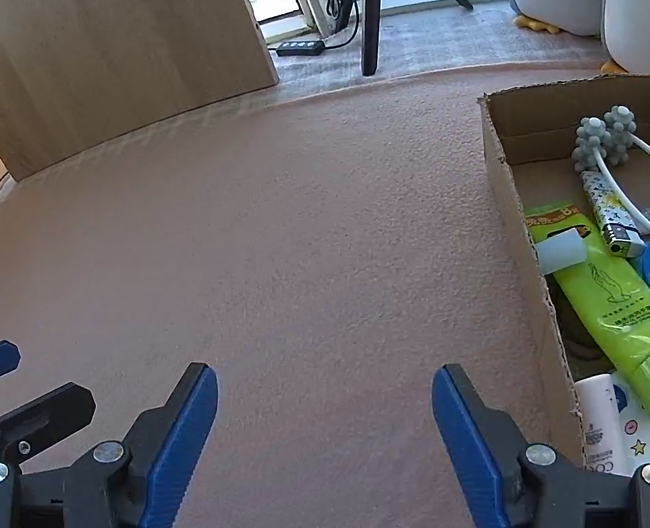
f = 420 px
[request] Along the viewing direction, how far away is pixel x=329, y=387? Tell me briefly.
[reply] 231 mm.
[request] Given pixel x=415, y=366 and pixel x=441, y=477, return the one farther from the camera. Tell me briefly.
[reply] I think pixel x=415, y=366.
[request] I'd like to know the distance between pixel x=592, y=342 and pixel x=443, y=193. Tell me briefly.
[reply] It's about 146 mm.
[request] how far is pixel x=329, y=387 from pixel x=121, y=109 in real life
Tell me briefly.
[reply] Around 477 mm, point to point.
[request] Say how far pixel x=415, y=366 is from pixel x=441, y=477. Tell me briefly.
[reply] I get 64 mm.
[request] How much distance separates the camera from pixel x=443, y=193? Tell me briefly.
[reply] The camera is 284 mm from pixel x=443, y=193.
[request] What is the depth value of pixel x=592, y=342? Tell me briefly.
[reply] About 186 mm from the camera.
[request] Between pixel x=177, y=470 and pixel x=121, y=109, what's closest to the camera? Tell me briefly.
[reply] Pixel x=177, y=470, by the look of it.
